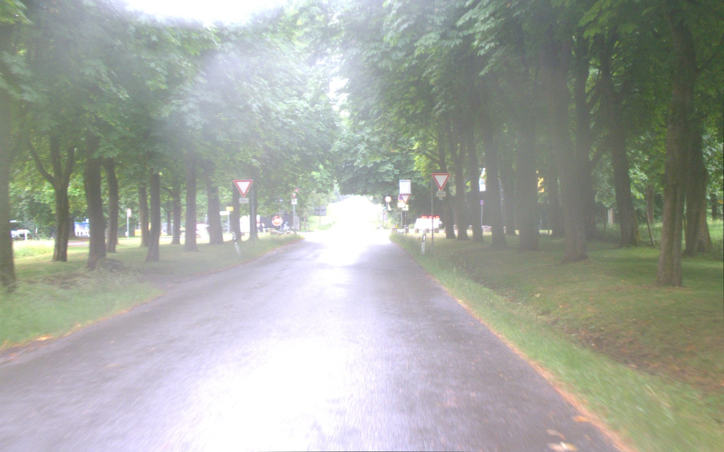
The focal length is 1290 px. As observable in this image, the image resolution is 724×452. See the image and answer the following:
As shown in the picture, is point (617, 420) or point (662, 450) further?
point (617, 420)

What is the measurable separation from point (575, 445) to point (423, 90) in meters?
40.7

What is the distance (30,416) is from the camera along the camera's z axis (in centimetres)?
978

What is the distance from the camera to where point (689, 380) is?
47.3 feet

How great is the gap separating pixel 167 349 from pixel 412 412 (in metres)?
5.41

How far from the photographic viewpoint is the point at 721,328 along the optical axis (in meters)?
17.6

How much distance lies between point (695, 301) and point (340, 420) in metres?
13.7

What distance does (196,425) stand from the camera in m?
9.12

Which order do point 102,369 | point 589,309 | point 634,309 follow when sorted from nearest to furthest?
1. point 102,369
2. point 634,309
3. point 589,309

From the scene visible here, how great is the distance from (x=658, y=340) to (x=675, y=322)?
4.48 feet

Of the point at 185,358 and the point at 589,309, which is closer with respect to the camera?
the point at 185,358

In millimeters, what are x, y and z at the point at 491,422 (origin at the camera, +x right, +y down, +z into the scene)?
(947, 1432, 9252)

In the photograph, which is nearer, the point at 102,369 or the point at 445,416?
the point at 445,416

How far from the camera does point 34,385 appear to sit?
1167 cm

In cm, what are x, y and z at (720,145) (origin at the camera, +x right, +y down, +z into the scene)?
(1302, -271, 4661)

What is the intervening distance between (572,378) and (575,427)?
2406 mm

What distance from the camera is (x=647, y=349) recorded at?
17.7 m

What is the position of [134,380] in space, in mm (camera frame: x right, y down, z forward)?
(-2050, 1444, 11754)

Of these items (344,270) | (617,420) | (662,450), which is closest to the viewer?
(662,450)

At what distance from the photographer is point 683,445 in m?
8.00

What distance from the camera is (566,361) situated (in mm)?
12178

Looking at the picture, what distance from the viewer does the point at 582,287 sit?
27113 mm

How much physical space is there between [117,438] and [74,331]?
958 centimetres
